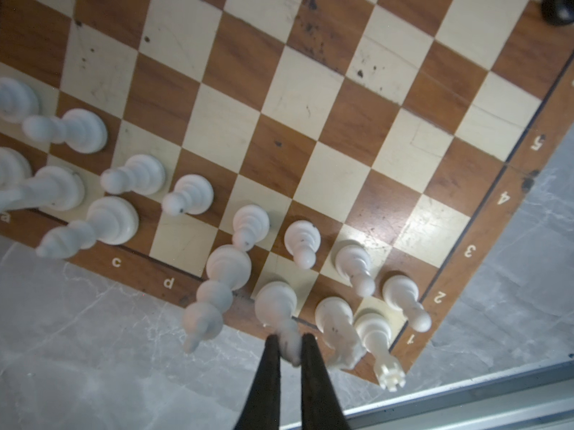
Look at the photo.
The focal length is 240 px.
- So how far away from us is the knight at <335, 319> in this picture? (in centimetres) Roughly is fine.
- Approximately 11 centimetres
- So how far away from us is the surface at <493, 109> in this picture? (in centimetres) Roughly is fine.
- Approximately 10 centimetres
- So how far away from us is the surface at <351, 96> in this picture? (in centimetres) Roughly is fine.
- Approximately 10 centimetres
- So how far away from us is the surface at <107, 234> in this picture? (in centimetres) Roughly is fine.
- Approximately 10 centimetres
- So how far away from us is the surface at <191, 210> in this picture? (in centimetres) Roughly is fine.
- Approximately 10 centimetres
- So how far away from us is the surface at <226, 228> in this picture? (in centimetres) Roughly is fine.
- Approximately 11 centimetres
